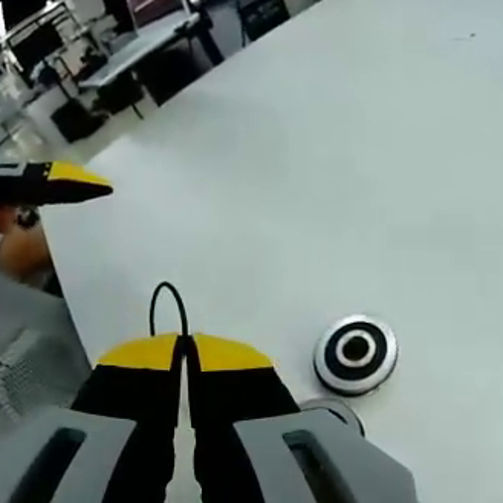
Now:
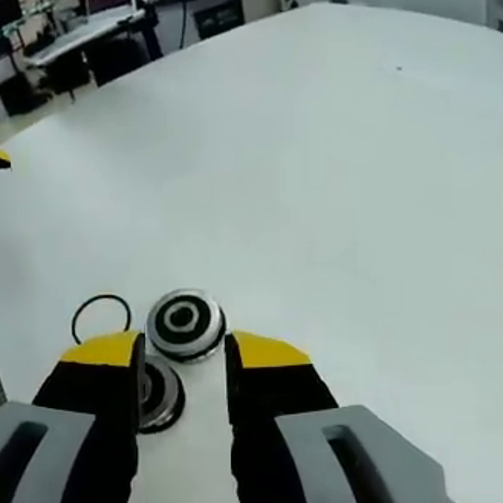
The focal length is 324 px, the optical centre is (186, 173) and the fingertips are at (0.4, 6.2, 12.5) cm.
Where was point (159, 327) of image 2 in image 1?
[330, 361]
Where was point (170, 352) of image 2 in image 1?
[342, 389]
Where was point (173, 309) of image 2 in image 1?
[345, 339]
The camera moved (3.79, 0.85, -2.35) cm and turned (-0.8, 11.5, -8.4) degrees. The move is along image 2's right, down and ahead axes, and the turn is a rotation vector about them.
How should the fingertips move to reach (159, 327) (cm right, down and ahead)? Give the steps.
Match in image 1: (330, 361)
Lens distortion: too large to triangulate
Estimated depth: about 16.0 cm
Right of the camera: about -1.4 cm
Down from the camera: about 8.3 cm
From the fingertips = (right, down, depth) - fingertips = (-1.4, 8.3, 16.0) - (0.4, 6.2, 12.5) = (-1.8, 2.1, 3.5) cm
Between the fingers? no
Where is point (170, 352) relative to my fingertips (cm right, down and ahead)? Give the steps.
Match in image 1: (342, 389)
Lens distortion: too large to triangulate
Estimated depth: about 14.9 cm
Right of the camera: about -0.8 cm
Down from the camera: about 9.3 cm
From the fingertips = (right, down, depth) - fingertips = (-0.8, 9.3, 14.9) - (0.4, 6.2, 12.5) = (-1.2, 3.1, 2.4) cm
Between the fingers? no
